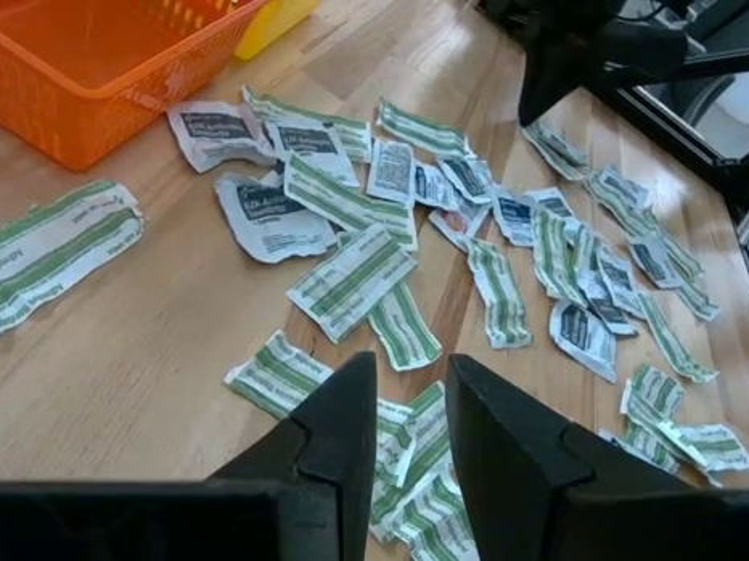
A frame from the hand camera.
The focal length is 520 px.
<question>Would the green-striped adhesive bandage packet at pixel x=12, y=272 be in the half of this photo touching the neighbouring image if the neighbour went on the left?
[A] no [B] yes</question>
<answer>[B]</answer>
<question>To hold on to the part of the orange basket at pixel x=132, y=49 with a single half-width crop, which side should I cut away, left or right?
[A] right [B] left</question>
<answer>[A]</answer>
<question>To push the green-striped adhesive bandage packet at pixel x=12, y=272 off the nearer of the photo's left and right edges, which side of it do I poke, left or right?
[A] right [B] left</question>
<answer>[A]</answer>
